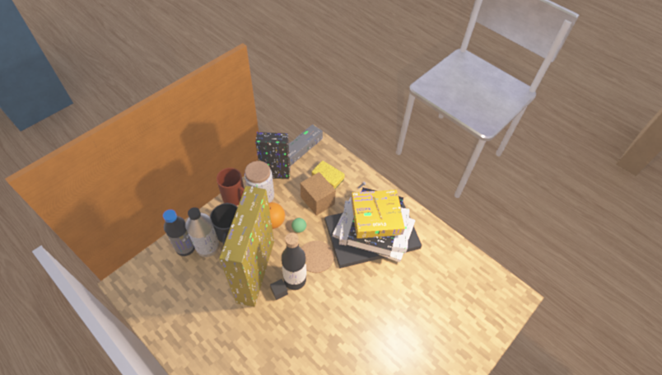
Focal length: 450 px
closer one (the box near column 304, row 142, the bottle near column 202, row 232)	bottle
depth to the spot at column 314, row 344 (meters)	1.12
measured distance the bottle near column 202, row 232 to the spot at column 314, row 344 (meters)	0.40
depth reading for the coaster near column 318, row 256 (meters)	1.26
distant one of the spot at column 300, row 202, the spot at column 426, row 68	spot at column 426, row 68
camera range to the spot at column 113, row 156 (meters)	1.43
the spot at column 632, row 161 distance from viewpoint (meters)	2.34
